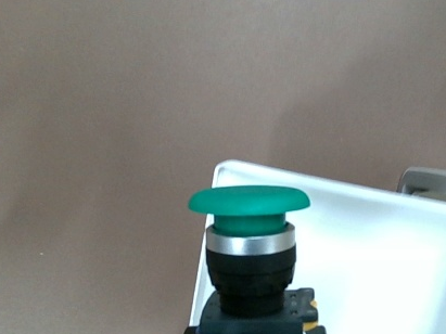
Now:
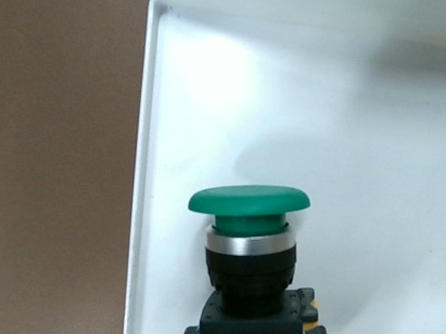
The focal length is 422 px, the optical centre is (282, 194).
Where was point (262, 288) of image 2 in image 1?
moved
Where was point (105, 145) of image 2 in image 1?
[163, 217]
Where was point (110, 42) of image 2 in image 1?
[172, 144]
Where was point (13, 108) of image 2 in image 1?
[98, 187]
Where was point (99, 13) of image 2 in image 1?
[165, 123]
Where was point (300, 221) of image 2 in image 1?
hidden
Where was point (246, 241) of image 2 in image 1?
moved
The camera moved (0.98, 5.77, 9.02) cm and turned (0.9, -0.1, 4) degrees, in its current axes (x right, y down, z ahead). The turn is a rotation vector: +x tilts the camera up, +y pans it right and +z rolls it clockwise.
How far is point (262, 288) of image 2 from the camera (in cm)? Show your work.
Match in image 1: it moved, so can't triangulate
Estimated depth ≈ 13.5 cm
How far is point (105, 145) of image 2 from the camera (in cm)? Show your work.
Match in image 1: (163, 217)
Lens distortion: small
With the camera's turn undone = (163, 217) rotated by (-0.9, 0.1, -4) degrees = (166, 232)
Shift in y = 232 − 145 = 87 px
Pixels from centre = 232 − 194 = 38 px
Depth = (focal length × move down − pixels from centre × move ahead) ÷ shift = (422 × 5.77 − 38 × 9.02) ÷ 87 = (2434.94 − 342.76) ÷ 87 = 2092.18 ÷ 87 = 24.0 cm
